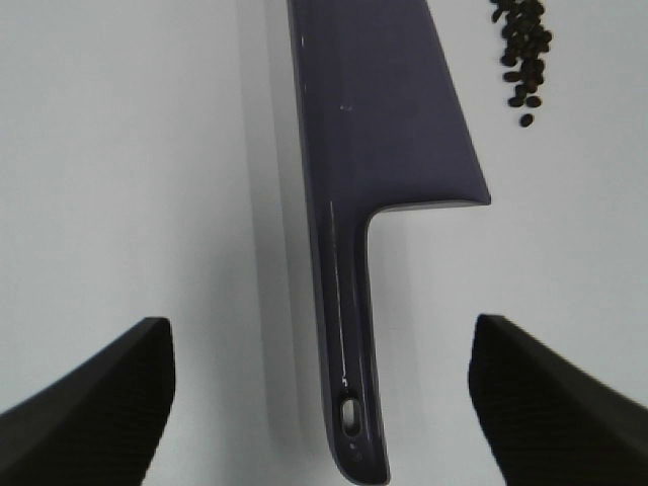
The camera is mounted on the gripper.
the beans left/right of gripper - Right
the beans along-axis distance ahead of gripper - 25.1 cm
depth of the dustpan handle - 28.3 cm
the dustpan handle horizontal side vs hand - Right
